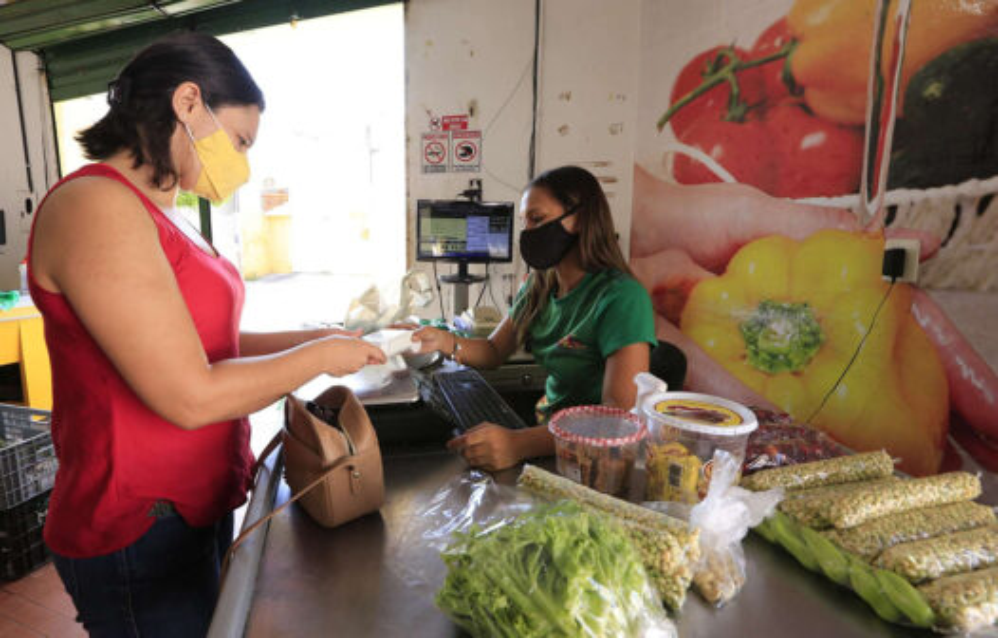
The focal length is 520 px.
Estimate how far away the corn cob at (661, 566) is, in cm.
71.7
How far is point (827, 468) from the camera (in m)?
0.936
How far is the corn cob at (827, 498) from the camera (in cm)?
85.9
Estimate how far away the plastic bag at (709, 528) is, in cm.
74.7
